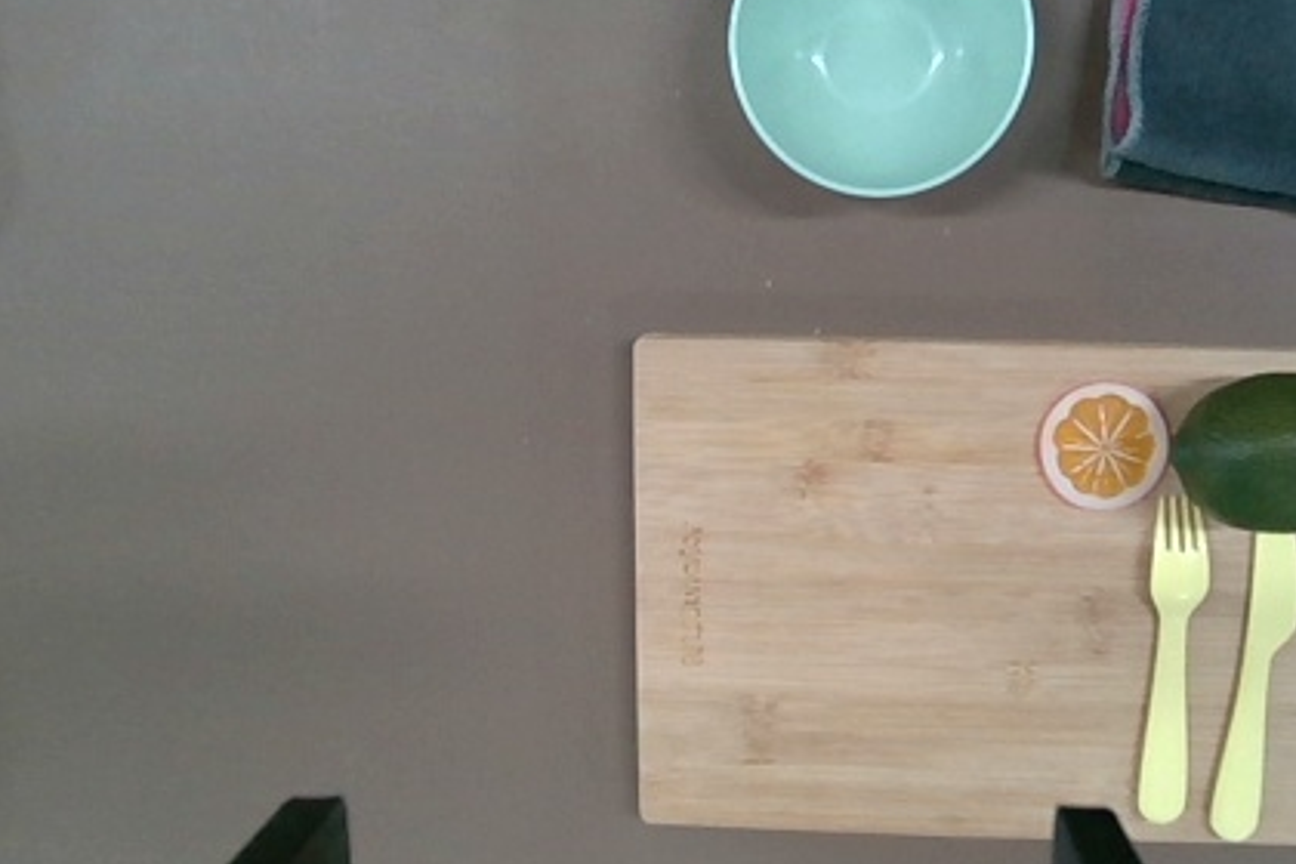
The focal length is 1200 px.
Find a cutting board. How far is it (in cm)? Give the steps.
Location: (1001, 581)
Opposite edges: (996, 837), (1006, 343)
Size in pixels = √((1006 - 996)² + (837 - 343)²) = 494 px
Actual size ≈ 24.3 cm
Depth = focal length × actual size / size in pixels = 1200 × 24.3 / 494 = 59.0 cm
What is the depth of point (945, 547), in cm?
55.2
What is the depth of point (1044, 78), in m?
0.525
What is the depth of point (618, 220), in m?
0.545
